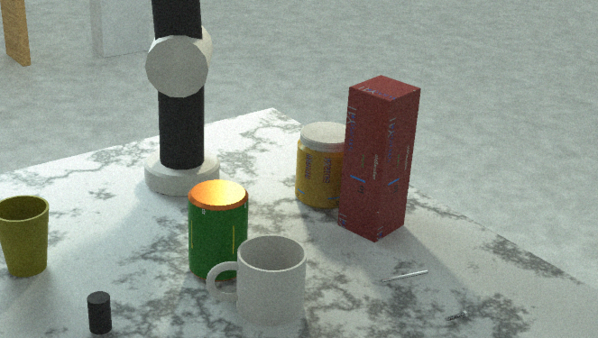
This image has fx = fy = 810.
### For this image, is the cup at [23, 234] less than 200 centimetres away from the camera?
yes

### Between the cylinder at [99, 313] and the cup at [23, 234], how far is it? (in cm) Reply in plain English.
Best guess: 15.3 centimetres.

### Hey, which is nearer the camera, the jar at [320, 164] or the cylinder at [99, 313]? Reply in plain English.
The closer one is the cylinder.

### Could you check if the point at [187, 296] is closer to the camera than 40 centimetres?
no

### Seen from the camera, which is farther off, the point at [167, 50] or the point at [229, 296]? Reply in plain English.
The point at [167, 50], it's more distant.

